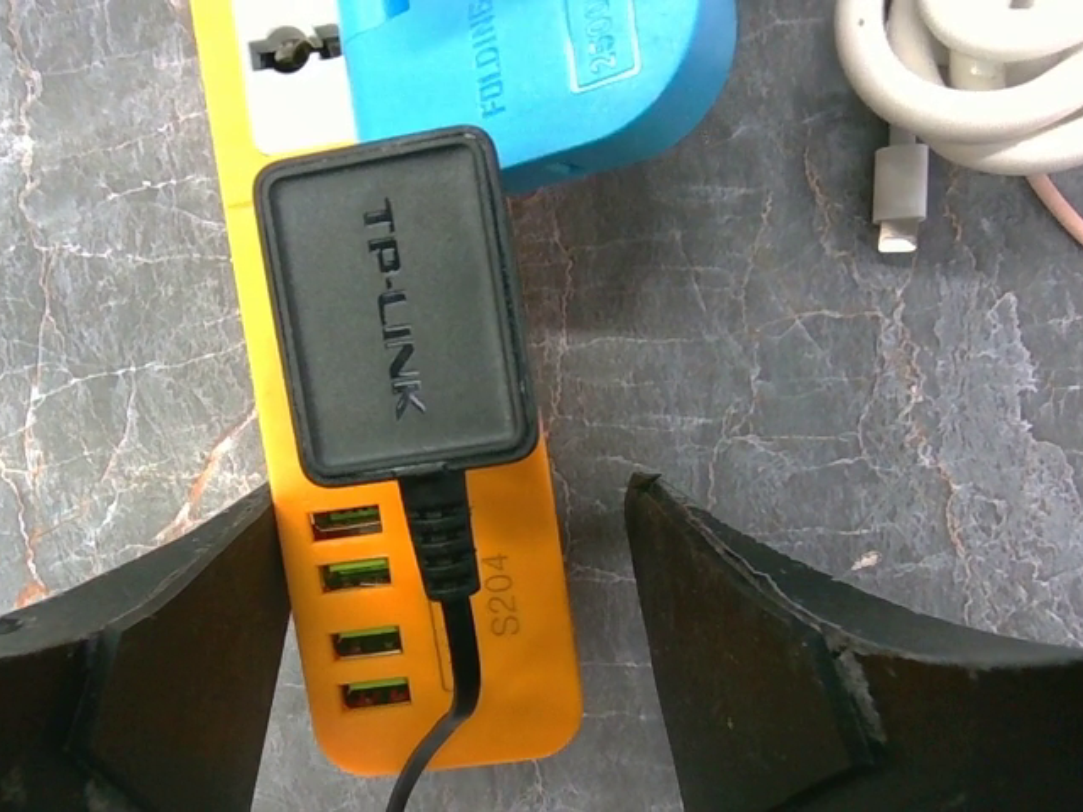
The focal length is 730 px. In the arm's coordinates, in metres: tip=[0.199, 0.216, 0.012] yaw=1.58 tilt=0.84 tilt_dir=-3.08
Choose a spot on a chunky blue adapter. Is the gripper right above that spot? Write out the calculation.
Chunky blue adapter: pixel (582, 76)
Where the gripper would land: (464, 490)
Gap right in the image: about 0.019 m
Gap up in the image: about 0.060 m
Image right, in the arm's axes = (cos(yaw), sin(yaw)) = (cos(1.58), sin(1.58)) = (-0.009, 1.000)
Image up, in the arm's axes = (-sin(yaw), cos(yaw)) = (-1.000, -0.009)
Move = gap right * image right + gap up * image up = 0.019 * (-0.009, 1.000) + 0.060 * (-1.000, -0.009) = (-0.060, 0.018) m
New position = tip + move = (0.199, 0.216) + (-0.060, 0.018) = (0.139, 0.234) m
Distance to move = sqrt((-0.060)^2 + 0.018^2) = 0.063 m
Lined up (within 0.02 m)? 0.063 >= 0.02, so no
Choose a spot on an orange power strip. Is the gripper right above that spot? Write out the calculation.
Orange power strip: pixel (368, 618)
Where the gripper would land: (464, 490)
Gap right in the image: about -0.014 m
Gap up in the image: about -0.018 m
Image right, in the arm's axes = (cos(yaw), sin(yaw)) = (cos(1.58), sin(1.58)) = (-0.009, 1.000)
Image up, in the arm's axes = (-sin(yaw), cos(yaw)) = (-1.000, -0.009)
Move = gap right * image right + gap up * image up = -0.014 * (-0.009, 1.000) + (-0.018) * (-1.000, -0.009) = (0.018, -0.014) m
New position = tip + move = (0.199, 0.216) + (0.018, -0.014) = (0.217, 0.202) m
Distance to move = sqrt(0.018^2 + (-0.014)^2) = 0.023 m
Lined up (within 0.02 m)? 0.023 >= 0.02, so no
